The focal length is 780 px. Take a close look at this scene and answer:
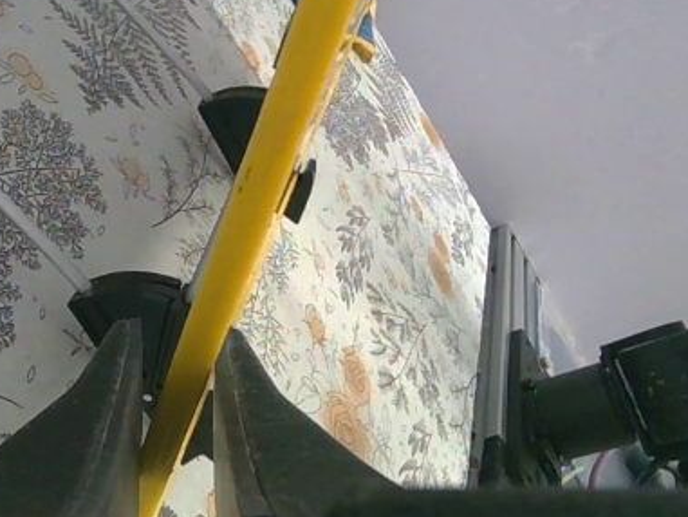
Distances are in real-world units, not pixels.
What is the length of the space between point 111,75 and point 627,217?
0.683m

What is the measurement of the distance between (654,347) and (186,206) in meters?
0.376

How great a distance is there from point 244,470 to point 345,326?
35.7 cm

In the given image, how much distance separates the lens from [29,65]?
0.278 meters

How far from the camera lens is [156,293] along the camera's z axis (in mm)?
255

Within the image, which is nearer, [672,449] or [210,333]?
[210,333]

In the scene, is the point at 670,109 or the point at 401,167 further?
the point at 670,109

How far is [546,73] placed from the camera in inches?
32.90

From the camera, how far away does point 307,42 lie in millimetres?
100

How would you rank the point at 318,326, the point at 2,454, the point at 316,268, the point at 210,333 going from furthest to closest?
the point at 316,268 → the point at 318,326 → the point at 210,333 → the point at 2,454

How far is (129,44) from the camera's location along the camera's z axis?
13.77 inches

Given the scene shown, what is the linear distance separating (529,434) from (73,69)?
1.369 feet

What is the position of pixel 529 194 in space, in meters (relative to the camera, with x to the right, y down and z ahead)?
(0.194, -0.070, 0.890)

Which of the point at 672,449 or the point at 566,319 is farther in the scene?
the point at 566,319

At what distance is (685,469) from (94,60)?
47.9cm

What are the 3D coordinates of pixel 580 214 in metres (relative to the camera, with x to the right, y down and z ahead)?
(0.245, -0.048, 0.891)

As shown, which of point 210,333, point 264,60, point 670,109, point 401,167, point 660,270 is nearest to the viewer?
point 210,333

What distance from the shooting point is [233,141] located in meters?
0.381

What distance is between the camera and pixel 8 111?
0.257m

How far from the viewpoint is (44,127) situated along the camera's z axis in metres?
0.273

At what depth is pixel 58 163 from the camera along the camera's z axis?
27.2 cm

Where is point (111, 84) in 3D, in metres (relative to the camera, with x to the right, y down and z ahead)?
(-0.101, -0.076, 0.324)

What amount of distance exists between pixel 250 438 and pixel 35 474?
2.6 cm
